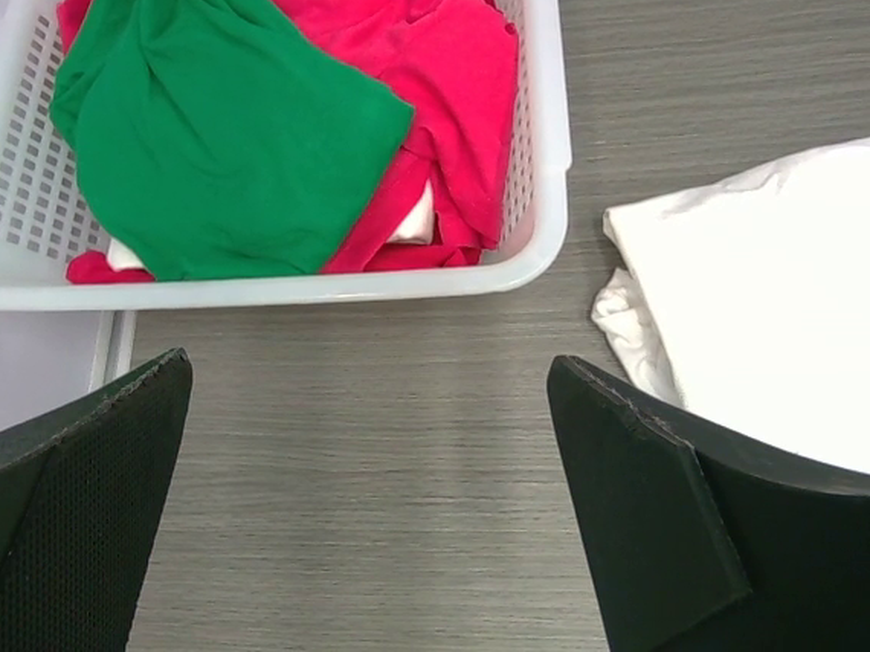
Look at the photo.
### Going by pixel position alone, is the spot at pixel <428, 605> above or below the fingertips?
The spot at pixel <428, 605> appears below the fingertips in the image.

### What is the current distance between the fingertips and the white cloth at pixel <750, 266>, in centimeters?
Around 26.6 centimeters, I'd say.

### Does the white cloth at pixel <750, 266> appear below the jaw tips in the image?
No.

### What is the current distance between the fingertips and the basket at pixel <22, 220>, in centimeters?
Around 33.1 centimeters, I'd say.

